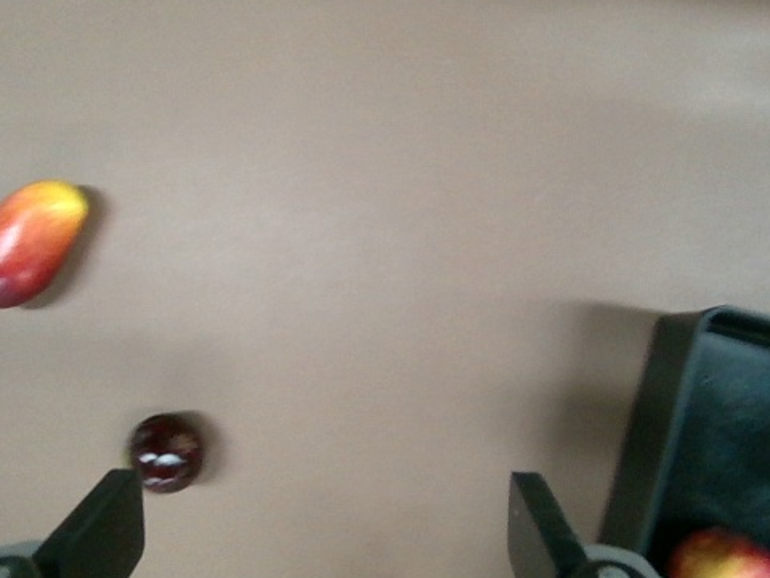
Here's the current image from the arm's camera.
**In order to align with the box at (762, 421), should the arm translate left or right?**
right

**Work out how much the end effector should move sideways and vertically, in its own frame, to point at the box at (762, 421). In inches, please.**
right: 11.8 / down: 2.9

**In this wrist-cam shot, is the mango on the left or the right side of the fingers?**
left

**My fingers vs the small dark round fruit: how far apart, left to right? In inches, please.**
left: 5.4

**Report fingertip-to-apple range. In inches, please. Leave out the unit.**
14.2

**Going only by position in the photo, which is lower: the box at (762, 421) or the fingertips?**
the fingertips

